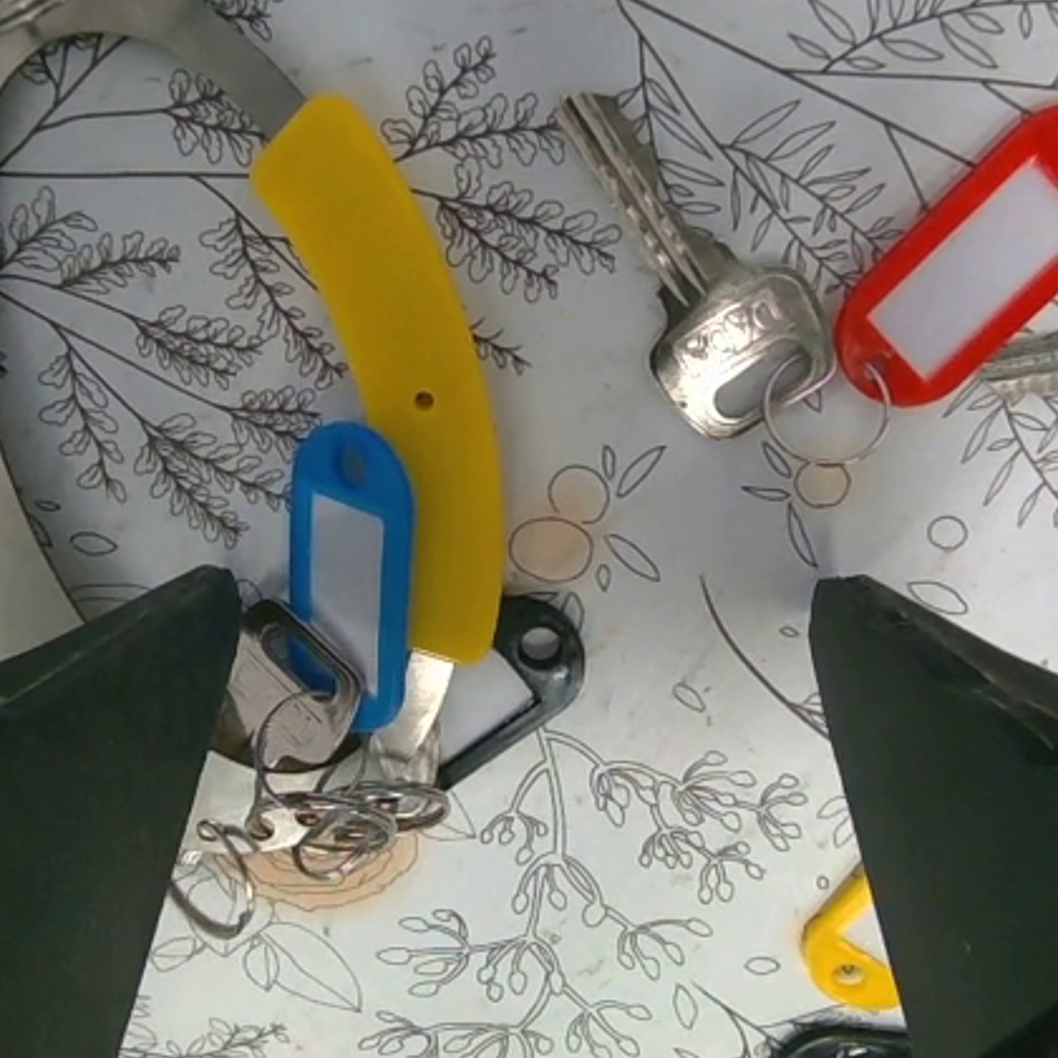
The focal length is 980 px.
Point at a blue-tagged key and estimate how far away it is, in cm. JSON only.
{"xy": [351, 484], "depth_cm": 14.1}
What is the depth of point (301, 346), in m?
0.138
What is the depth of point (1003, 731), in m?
0.091
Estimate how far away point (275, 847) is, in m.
0.164
